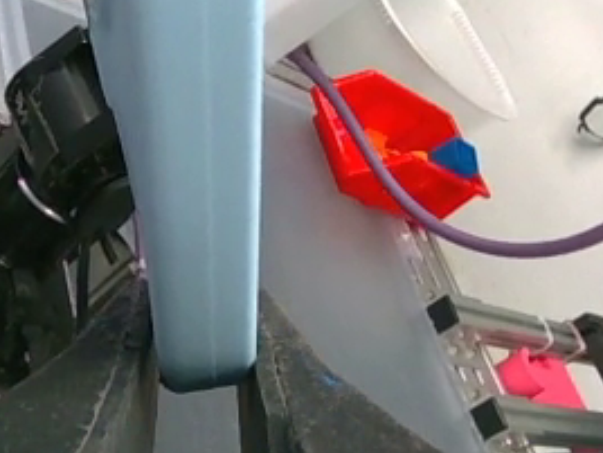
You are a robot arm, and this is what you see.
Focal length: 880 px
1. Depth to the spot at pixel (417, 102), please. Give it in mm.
About 948 millimeters
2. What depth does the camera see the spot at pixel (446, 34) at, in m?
About 1.363 meters
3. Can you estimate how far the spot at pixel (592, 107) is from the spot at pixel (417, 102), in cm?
About 154.8 centimeters
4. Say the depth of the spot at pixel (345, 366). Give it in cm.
About 71.5 centimeters
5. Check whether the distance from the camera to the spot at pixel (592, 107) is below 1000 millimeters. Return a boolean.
False
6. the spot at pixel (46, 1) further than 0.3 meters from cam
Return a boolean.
True
